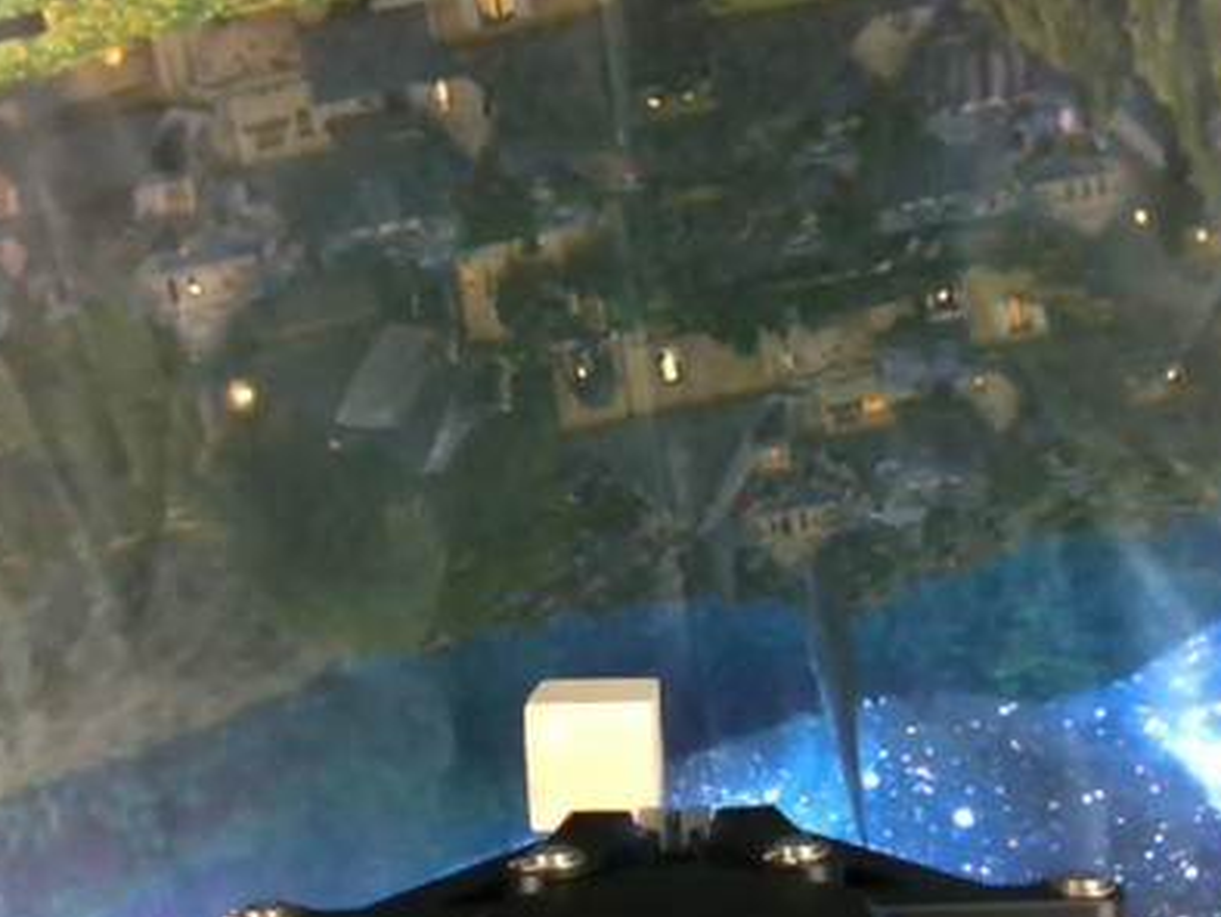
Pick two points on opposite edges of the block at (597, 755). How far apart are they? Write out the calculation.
Real size ≈ 3.1 cm
Edges: (525, 755), (661, 755)
Apparent size = 661 − 525 = 136 px
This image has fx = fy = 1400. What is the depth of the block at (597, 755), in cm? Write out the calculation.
Distance = focal length × real size ÷ apparent size = 1400 × 3.1 ÷ 136 = 31.9 cm
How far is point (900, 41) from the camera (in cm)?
33.8
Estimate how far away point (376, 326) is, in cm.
34.6
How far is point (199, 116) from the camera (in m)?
0.346
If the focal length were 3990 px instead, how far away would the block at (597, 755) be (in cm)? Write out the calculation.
Distance = focal length × real size ÷ apparent size = 3990 × 3.1 ÷ 136 = 90.9 cm
